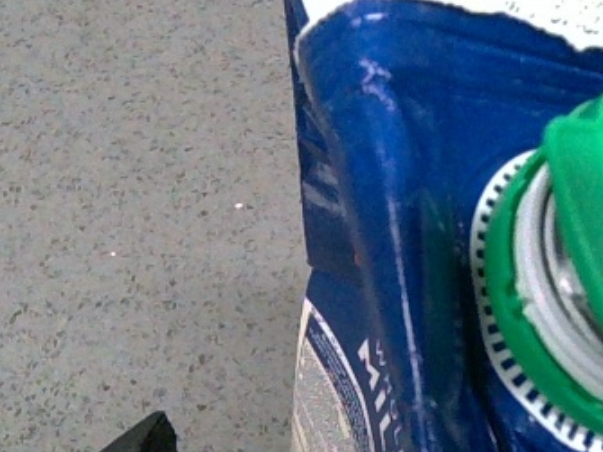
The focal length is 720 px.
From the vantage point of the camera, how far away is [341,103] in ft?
0.207

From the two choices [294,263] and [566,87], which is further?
[294,263]

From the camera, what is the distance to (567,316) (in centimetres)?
5.5

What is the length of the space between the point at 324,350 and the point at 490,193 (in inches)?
3.75

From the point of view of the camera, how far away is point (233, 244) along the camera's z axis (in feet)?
0.953

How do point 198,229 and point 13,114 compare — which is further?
point 13,114

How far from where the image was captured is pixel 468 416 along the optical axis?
60 millimetres

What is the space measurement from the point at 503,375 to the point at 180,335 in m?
0.216

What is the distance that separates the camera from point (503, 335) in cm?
6.0

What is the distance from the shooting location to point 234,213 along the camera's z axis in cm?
30.0

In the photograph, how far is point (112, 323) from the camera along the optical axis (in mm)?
269

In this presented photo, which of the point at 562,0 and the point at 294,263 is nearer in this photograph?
the point at 562,0

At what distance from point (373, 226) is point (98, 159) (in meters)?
0.272

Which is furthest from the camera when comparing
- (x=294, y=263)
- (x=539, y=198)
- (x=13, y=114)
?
(x=13, y=114)

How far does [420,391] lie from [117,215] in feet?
0.838

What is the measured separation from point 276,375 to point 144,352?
4.7 cm

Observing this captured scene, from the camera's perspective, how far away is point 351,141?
0.062 meters

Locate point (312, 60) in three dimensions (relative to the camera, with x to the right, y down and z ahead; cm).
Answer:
(0.1, -1.5, 6.7)

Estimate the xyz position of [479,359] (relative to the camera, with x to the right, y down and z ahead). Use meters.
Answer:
(0.016, 0.012, 0.062)

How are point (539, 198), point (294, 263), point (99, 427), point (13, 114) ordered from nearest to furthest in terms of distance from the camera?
point (539, 198), point (99, 427), point (294, 263), point (13, 114)

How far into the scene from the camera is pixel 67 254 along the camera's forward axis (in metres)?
0.288

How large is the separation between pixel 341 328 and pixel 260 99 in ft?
0.700

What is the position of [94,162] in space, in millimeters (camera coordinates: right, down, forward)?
(-84, -25, 316)
